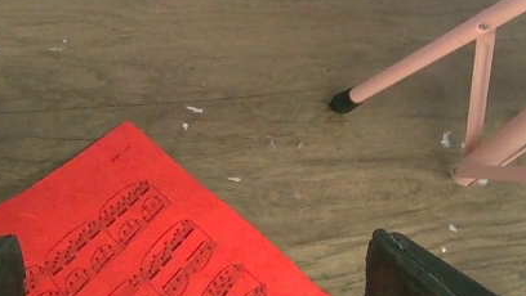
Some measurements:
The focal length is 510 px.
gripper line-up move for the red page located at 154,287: Left 2.7 cm, down 19.9 cm
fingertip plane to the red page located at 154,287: 17.8 cm
